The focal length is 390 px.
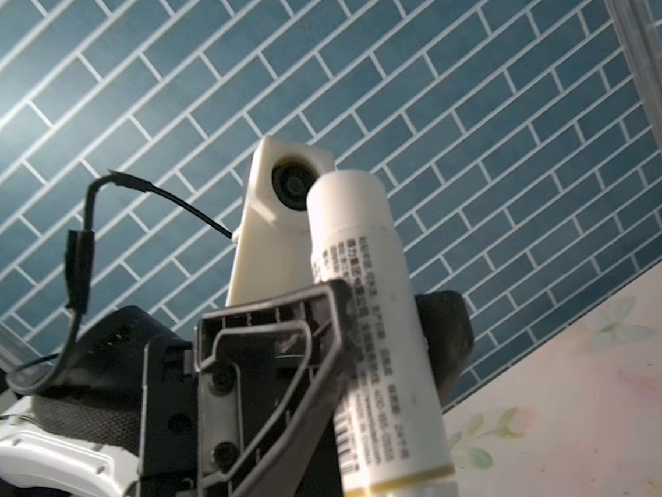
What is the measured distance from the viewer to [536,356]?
586mm

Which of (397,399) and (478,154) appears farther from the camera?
(478,154)

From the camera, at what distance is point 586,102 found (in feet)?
1.889

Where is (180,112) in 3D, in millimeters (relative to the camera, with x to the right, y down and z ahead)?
(-197, -170, 619)

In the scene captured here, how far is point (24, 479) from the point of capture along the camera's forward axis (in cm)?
34.1

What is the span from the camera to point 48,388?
0.208 metres

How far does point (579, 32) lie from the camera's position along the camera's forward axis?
0.560m

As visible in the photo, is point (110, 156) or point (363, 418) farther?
point (110, 156)

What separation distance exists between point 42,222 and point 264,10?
42.6cm

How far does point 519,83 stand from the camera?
57.9cm

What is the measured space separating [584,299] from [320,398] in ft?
2.366

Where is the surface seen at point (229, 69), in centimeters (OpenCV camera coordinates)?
(-12.8, -22.1, 60.3)

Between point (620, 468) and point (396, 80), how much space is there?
54.8cm

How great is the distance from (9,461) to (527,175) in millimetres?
674

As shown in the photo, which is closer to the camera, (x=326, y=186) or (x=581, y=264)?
(x=326, y=186)

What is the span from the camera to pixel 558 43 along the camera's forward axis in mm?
565

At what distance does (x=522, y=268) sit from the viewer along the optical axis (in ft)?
2.078

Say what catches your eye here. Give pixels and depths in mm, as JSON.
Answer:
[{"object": "white glue stick", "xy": [380, 323], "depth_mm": 89}]
